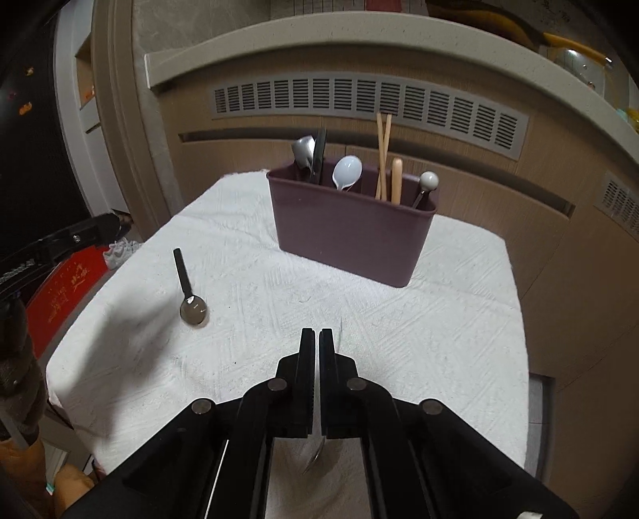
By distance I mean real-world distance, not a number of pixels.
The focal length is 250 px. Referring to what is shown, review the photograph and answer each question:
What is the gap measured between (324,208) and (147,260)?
0.935 ft

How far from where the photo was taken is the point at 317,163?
0.29m

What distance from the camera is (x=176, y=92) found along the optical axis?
1.297 feet

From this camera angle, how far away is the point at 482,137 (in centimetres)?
26.7

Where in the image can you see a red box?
[60,296]

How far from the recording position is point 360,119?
1.095 ft

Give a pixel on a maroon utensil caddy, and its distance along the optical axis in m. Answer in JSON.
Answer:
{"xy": [352, 236], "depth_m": 0.256}

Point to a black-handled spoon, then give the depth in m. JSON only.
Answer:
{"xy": [188, 288], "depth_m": 0.276}

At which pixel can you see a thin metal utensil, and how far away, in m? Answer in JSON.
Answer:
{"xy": [316, 455], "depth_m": 0.154}

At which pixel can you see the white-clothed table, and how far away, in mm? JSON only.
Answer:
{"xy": [439, 339], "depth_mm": 225}

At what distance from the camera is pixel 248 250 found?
326 millimetres

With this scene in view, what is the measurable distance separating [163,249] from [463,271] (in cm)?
44.6

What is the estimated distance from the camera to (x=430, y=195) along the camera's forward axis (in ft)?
0.76

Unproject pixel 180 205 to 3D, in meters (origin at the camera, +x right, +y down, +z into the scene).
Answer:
(-0.416, -0.199, 0.640)

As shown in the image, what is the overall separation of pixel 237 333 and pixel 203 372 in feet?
0.18

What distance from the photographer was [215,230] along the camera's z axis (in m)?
0.36

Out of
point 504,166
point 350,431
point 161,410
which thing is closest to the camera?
point 350,431

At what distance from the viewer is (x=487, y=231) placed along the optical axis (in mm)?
353

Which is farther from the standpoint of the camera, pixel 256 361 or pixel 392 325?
pixel 392 325

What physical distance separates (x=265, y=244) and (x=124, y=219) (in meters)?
1.63

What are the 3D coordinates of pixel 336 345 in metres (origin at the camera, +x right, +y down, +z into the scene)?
(0.018, 0.072, 0.227)

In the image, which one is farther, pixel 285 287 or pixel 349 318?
pixel 285 287
